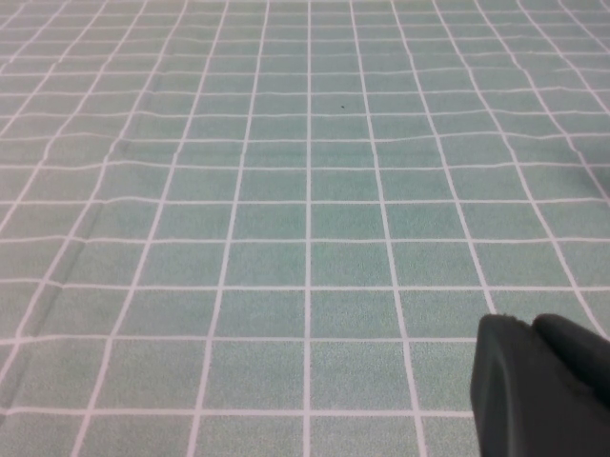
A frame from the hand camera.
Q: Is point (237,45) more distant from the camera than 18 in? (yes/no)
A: yes
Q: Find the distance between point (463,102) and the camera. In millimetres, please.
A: 497 mm
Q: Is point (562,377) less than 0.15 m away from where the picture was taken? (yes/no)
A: yes
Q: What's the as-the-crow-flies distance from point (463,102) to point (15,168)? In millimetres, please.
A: 361 mm
